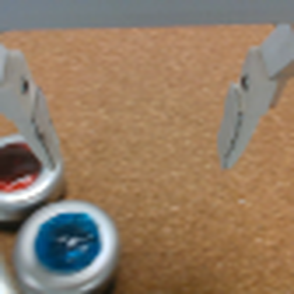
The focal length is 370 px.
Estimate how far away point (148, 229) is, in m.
0.293
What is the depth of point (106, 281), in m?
0.238
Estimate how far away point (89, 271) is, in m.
0.231
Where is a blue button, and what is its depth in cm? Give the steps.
Location: (68, 243)
Edges: (36, 243), (99, 243)
Apparent size = 99 − 36 = 63 px
Physical size ≈ 3.9 cm
Distance = focal length × physical size ÷ apparent size = 370 × 3.9 ÷ 63 = 22.9 cm
